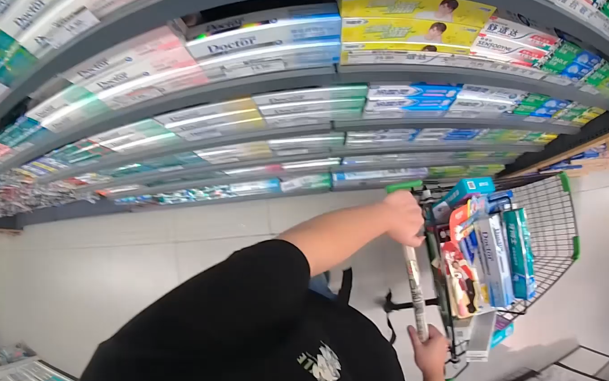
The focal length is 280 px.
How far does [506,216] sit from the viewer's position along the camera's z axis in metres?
0.576

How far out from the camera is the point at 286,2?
1.130 feet

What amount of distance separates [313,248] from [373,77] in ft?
1.192

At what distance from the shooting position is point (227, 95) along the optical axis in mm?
525

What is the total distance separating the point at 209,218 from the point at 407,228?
52.25 inches

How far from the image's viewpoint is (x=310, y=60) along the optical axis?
1.391ft

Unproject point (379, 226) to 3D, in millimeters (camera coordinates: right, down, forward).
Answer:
(131, 61, 465)

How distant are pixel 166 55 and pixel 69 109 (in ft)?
1.002

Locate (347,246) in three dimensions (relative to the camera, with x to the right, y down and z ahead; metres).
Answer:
(0.062, 0.080, 0.387)

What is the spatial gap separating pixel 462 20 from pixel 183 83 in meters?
0.480

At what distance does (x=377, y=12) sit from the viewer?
31.6 centimetres

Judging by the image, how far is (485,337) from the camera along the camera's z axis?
0.508m

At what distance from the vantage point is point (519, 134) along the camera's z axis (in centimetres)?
80.6

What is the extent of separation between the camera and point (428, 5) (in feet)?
0.959

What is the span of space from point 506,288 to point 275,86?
711 mm

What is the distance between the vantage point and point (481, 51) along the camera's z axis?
15.00 inches

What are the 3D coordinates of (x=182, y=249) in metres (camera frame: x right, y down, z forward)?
(-0.750, 0.353, 1.552)

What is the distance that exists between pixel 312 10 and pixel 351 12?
57 millimetres
